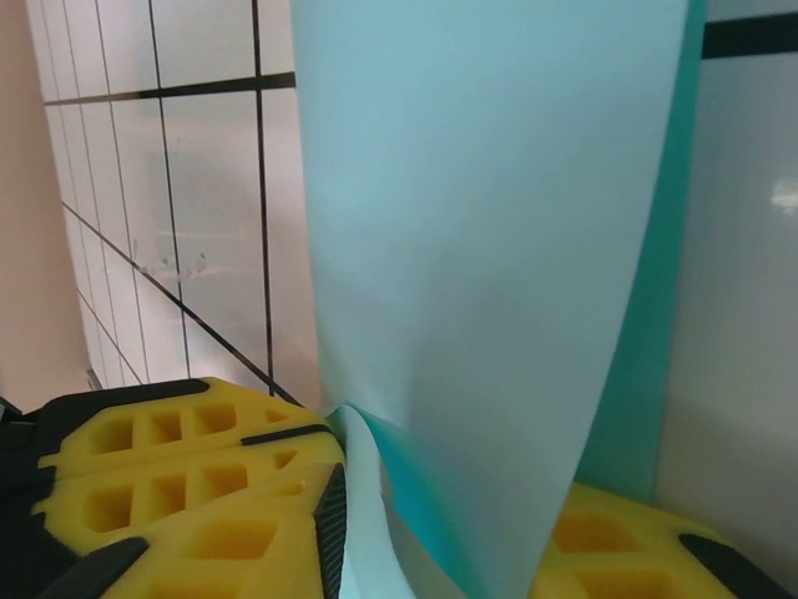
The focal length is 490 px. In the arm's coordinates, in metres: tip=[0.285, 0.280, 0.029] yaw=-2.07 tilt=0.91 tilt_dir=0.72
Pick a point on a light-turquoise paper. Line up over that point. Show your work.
Light-turquoise paper: pixel (483, 137)
Spot straight below the gripper: (409, 486)
Error right in the picture ≈ 0.009 m
Error up in the picture ≈ 0.063 m
Picture right, in the arm's axes = (cos(yaw), sin(yaw)) = (cos(-2.07), sin(-2.07)) = (-0.479, -0.878)
Picture up, in the arm's axes = (-sin(yaw), cos(yaw)) = (0.878, -0.479)
Move = error right · picture right + error up · picture up = 0.009 · (-0.479, -0.878) + 0.063 · (0.878, -0.479) = (0.051, -0.038) m
New position = tip + move = (0.285, 0.280) + (0.051, -0.038) = (0.336, 0.242) m
Length of the move = √(0.051² + (-0.038)²) = 0.064 m
Lined up already (within 0.02 m)? 0.064 ≥ 0.02, so no
